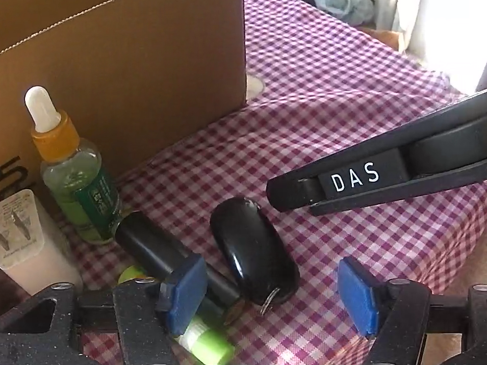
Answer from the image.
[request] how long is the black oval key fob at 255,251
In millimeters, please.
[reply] Probably 54 millimeters.
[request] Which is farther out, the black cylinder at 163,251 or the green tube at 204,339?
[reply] the black cylinder
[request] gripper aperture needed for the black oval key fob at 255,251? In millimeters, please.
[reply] About 27 millimeters, judging by the image.
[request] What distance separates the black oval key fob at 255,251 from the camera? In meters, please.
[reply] Maybe 0.164 meters.
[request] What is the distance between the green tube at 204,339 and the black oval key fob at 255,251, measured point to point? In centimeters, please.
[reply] Around 4.4 centimeters.
